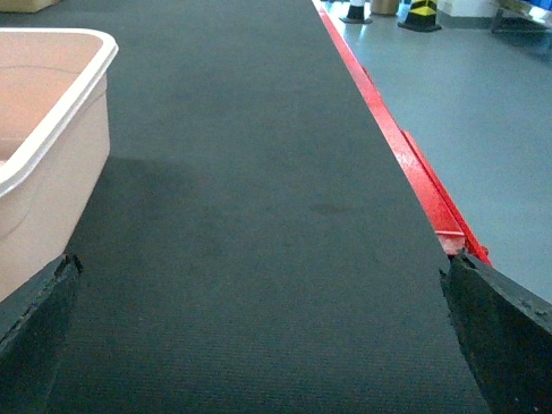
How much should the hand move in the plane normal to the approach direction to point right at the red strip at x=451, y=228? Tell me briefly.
You'd move 8.7 inches right and 8.4 inches down.
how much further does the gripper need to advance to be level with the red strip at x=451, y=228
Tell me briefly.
The red strip at x=451, y=228: 11.4 inches.
